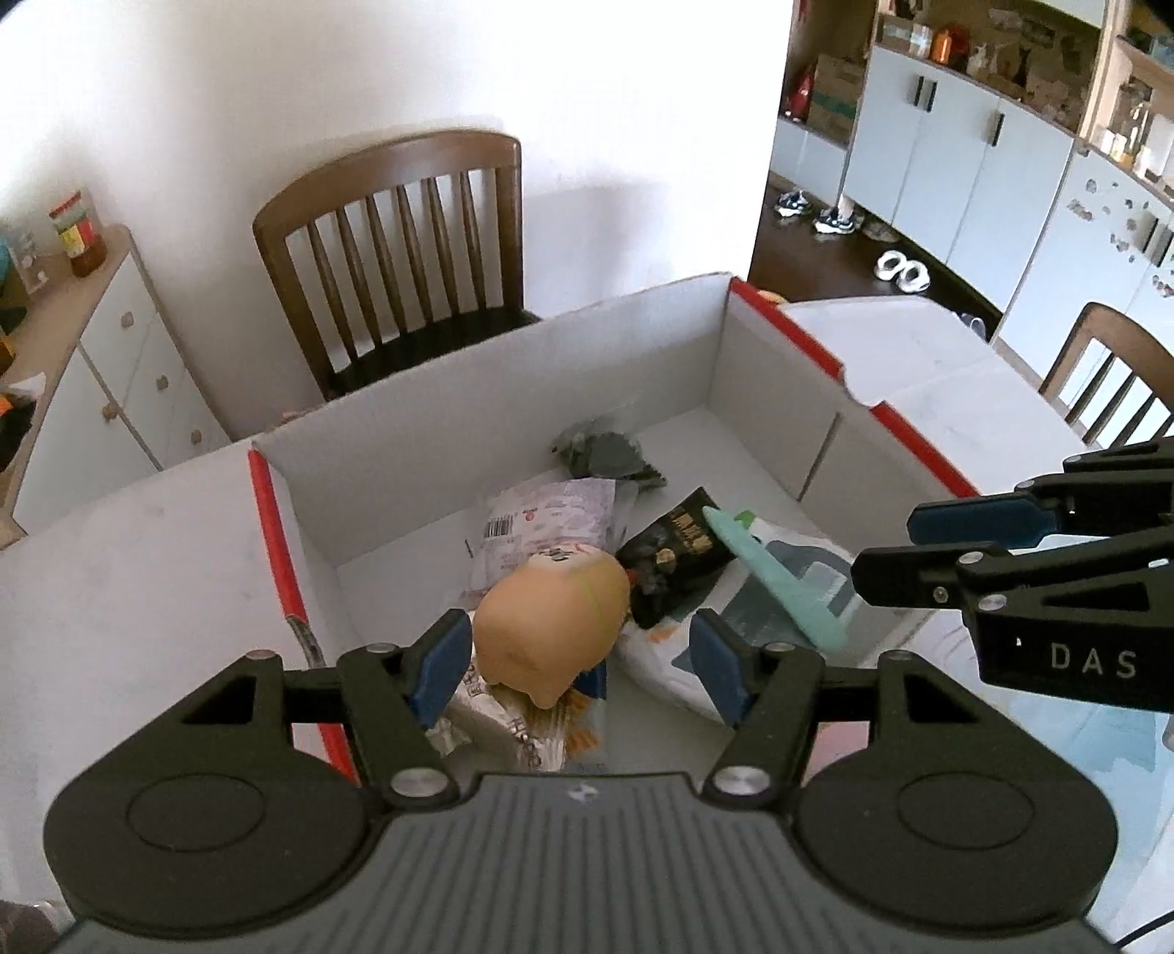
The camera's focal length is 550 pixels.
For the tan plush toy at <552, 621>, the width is 4.7 cm.
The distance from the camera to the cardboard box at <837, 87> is 181.3 cm.
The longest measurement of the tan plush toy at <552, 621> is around 7.2 cm.
